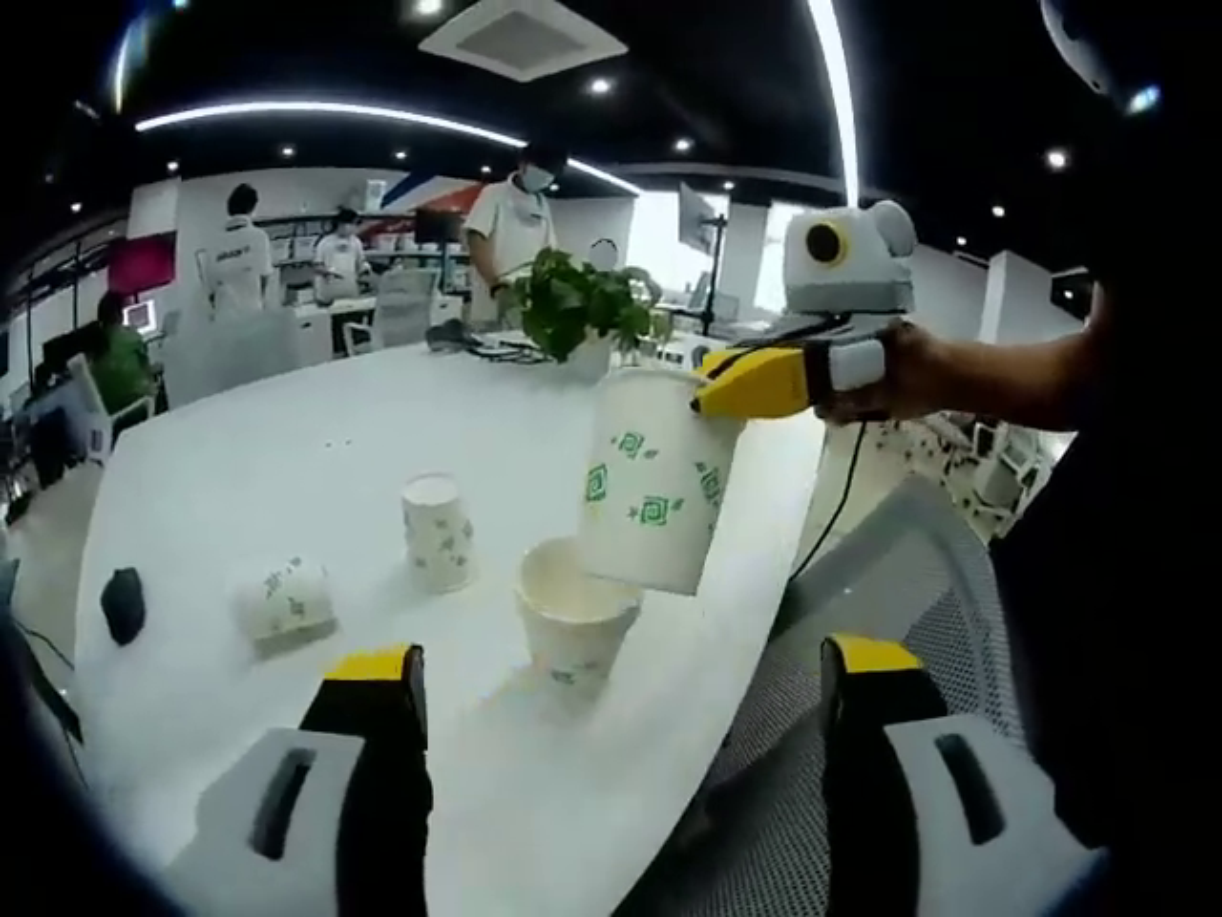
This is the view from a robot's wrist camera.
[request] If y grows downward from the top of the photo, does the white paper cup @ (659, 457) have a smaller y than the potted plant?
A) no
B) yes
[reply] A)
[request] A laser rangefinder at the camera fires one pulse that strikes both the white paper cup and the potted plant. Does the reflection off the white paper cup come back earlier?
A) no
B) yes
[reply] B)
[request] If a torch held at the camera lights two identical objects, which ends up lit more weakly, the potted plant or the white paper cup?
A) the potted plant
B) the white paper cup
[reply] A)
